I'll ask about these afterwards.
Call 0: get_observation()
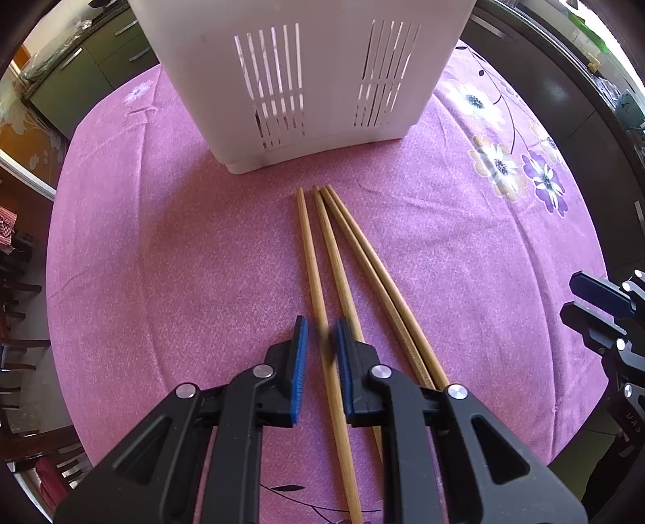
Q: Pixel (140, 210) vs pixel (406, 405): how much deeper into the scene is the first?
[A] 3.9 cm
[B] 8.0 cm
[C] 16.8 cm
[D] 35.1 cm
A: B
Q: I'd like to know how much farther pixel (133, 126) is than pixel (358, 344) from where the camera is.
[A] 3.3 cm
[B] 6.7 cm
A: B
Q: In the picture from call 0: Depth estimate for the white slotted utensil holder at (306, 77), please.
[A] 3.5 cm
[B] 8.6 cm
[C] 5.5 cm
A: B
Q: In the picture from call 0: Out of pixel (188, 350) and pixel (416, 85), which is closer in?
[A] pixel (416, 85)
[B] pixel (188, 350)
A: A
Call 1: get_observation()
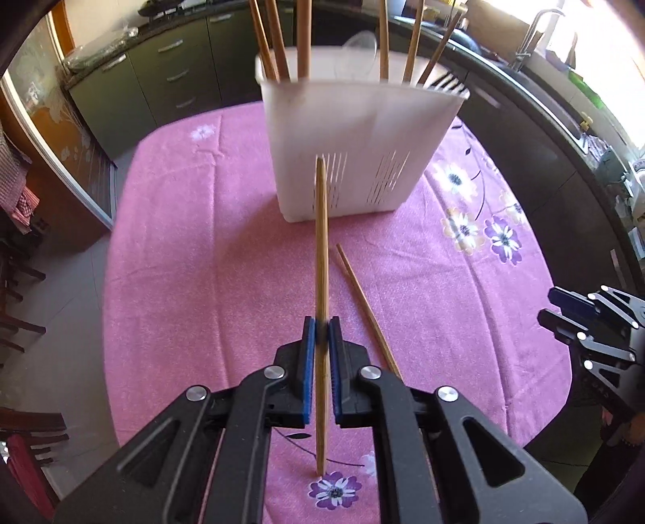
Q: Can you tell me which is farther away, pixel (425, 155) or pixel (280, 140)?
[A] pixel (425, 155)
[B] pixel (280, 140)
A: A
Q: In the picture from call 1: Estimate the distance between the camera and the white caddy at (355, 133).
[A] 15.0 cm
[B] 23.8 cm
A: A
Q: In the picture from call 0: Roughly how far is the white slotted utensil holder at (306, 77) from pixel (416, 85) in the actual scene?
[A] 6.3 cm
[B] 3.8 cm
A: A
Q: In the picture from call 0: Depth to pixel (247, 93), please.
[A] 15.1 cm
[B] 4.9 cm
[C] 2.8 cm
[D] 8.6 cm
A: D
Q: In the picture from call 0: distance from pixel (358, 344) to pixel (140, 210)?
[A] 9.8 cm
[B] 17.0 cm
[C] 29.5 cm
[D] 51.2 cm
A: B
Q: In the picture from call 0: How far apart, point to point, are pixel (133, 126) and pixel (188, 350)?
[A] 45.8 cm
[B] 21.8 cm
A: B
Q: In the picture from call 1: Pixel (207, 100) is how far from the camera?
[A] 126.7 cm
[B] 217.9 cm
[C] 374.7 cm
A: A
